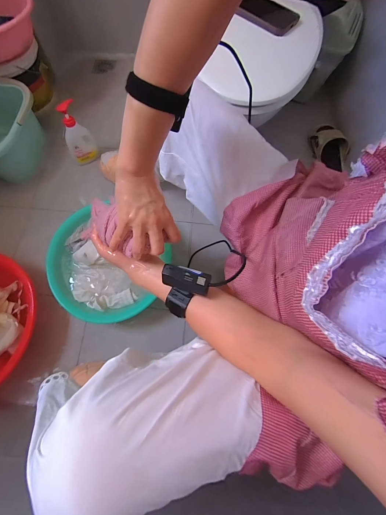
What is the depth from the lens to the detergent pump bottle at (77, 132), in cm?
83.9
